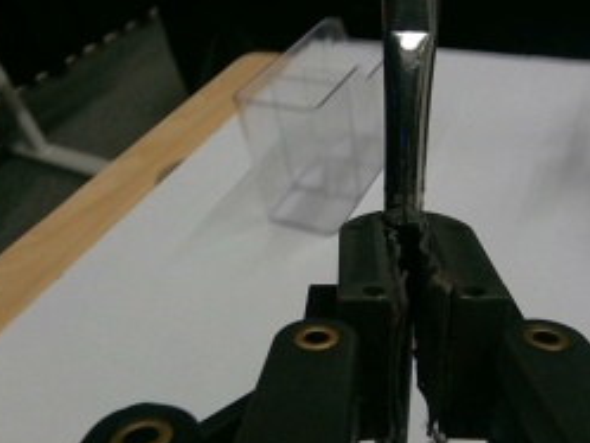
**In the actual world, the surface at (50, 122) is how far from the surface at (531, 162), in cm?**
The straight-line distance between the surface at (50, 122) and the surface at (531, 162) is 203.9 centimeters.

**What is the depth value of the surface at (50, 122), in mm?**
From the viewpoint of this photo, the surface at (50, 122) is 2075 millimeters away.

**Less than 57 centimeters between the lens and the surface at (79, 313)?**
Yes

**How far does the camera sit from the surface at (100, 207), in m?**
The distance between the lens and the surface at (100, 207) is 0.481 meters.

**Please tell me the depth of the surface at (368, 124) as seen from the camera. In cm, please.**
The surface at (368, 124) lies at roughly 37.3 centimeters from the camera.

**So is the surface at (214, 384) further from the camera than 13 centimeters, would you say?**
Yes

